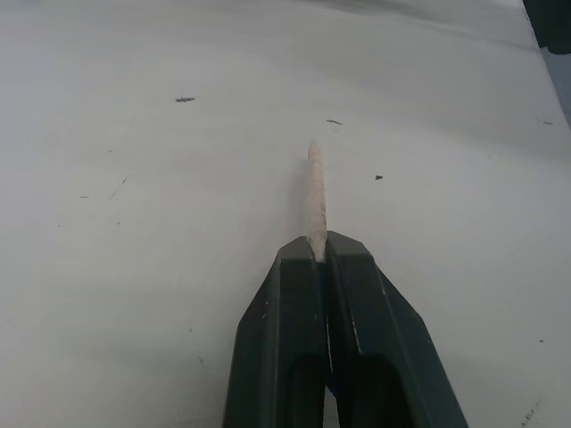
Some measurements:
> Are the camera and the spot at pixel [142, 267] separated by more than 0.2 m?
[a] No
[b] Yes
a
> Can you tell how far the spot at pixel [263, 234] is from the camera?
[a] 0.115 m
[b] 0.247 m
a
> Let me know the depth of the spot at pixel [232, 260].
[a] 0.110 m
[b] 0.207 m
a
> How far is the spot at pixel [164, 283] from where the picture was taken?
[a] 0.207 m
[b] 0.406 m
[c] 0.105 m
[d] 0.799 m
c
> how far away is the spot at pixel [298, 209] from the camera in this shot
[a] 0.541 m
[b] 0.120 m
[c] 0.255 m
b
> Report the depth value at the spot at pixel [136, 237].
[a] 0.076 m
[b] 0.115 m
b
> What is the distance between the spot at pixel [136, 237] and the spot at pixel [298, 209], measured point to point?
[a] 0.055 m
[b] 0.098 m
a
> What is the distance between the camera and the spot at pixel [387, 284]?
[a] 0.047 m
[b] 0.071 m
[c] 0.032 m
b
